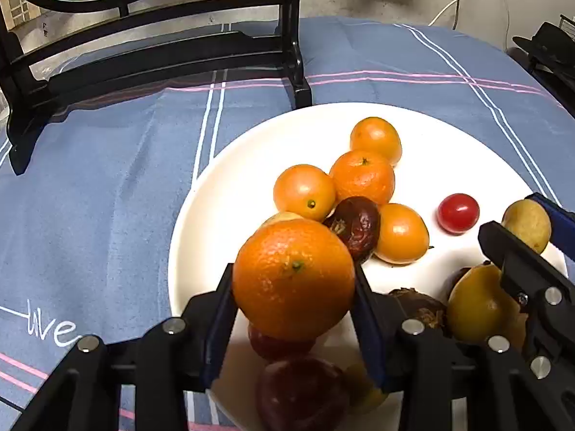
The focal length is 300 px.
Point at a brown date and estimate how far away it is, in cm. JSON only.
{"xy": [356, 223], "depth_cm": 14.8}
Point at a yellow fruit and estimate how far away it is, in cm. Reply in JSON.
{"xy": [477, 306], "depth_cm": 10.7}
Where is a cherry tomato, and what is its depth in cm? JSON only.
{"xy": [457, 212], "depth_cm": 17.2}
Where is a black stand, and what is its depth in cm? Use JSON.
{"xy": [157, 46], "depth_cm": 26.4}
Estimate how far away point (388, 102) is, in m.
0.28
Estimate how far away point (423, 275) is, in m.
0.17
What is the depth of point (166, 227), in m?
0.19
